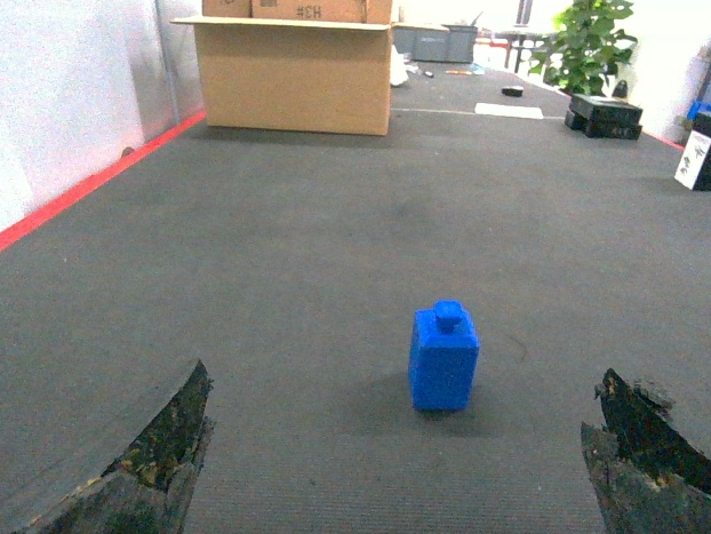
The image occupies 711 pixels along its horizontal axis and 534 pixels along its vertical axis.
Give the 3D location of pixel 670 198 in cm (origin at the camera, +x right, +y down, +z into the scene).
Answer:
(58.7, -12.8, 84.2)

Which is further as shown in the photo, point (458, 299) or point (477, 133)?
point (477, 133)

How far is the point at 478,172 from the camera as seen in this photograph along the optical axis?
94.0cm

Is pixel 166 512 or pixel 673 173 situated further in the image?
pixel 673 173

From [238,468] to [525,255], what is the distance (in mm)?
460

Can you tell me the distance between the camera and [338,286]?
0.542m

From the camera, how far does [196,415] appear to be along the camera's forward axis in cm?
9.1

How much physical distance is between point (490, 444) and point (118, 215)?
0.625m

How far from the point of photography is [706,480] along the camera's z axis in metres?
0.067

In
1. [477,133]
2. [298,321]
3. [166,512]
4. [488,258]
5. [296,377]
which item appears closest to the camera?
[166,512]

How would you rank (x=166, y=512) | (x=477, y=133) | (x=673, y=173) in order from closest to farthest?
1. (x=166, y=512)
2. (x=673, y=173)
3. (x=477, y=133)

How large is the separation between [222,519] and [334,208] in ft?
1.723

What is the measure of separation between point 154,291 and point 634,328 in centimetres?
52.8

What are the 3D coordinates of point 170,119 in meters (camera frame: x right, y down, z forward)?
(-0.469, -0.375, 1.195)

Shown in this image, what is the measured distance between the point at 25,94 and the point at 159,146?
0.324 meters

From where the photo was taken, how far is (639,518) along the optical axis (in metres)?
0.080

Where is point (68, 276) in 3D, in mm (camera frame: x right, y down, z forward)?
(-339, 11, 554)

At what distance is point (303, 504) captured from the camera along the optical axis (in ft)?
1.004

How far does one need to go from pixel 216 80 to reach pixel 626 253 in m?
0.967

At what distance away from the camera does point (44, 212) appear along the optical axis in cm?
72.9

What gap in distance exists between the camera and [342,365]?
423 millimetres

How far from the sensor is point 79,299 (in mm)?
512
